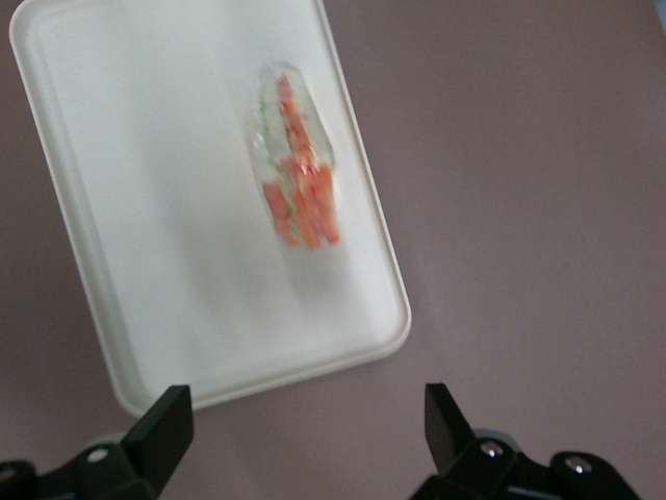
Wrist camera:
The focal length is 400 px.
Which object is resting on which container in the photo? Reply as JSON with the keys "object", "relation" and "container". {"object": "clear wrapped item", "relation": "on", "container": "tray"}
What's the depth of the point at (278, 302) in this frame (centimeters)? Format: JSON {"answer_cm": 35.6}
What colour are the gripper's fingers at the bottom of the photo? Black
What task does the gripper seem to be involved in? Picking or placing a wrapped item
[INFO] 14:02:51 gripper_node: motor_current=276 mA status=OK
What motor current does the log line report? The log line reports a motor current of 276 mA.
